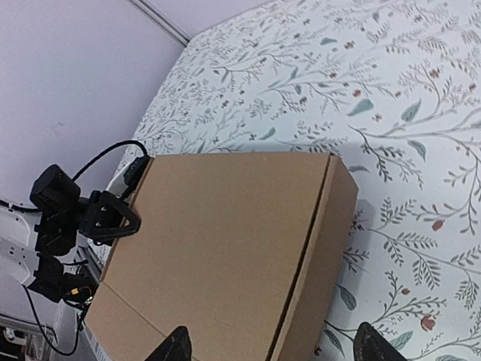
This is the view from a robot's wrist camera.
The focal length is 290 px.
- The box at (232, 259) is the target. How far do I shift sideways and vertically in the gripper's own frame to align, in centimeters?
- The alignment correction needed for the box at (232, 259) in the tool frame is 2.8 centimeters left and 5.0 centimeters down.
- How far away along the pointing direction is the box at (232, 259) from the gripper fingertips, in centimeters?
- Depth-wise, along the approach, the box at (232, 259) lies in front of the fingers by 11.2 centimeters.
